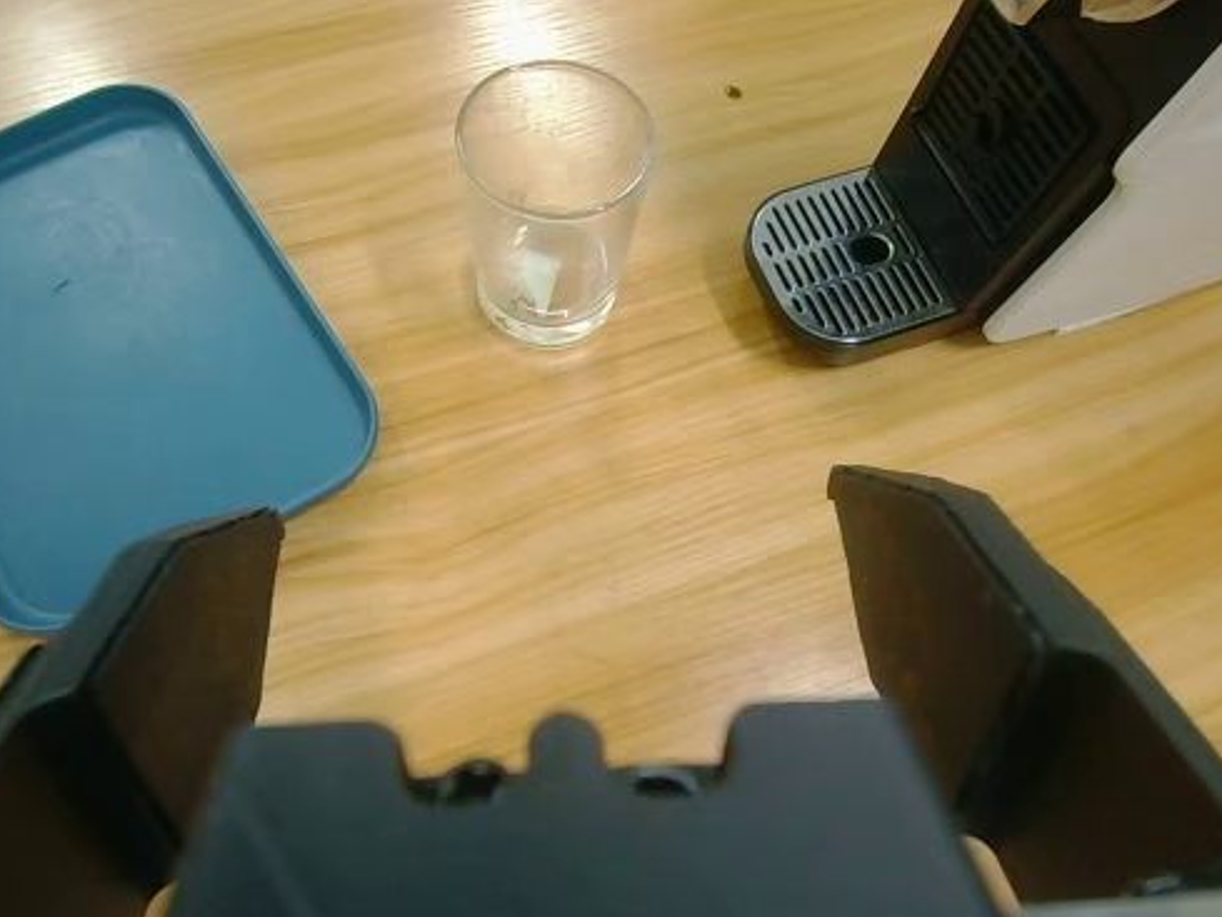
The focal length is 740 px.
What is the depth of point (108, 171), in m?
0.348
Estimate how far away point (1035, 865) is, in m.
0.080
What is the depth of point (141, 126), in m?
0.355
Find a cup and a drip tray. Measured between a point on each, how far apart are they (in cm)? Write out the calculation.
Cup: pixel (553, 131), depth ≈ 30.0 cm
Drip tray: pixel (840, 266), depth ≈ 32.6 cm
Difference across the image ≈ 13.4 cm
Depth difference = 32.6 − 30.0 = 2.6 cm
Straight-line distance = √(difference across the image² + depth difference²) = √(13.4² + 2.6²) = 13.6 cm
